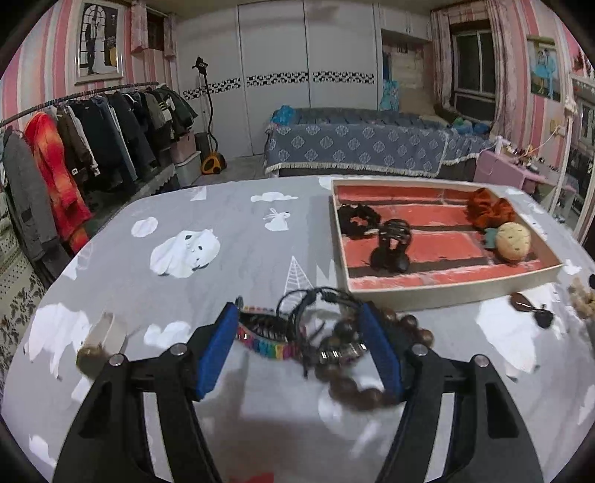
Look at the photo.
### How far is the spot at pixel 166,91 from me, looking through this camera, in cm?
164.4 centimetres.

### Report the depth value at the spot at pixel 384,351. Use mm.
78 millimetres.

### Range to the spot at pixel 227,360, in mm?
The depth is 165 millimetres.

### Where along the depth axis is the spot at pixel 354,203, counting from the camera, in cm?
That's 35.7 centimetres.

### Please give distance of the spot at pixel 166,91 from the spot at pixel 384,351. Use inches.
I get 102.7 inches.

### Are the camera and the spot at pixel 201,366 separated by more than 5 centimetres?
yes

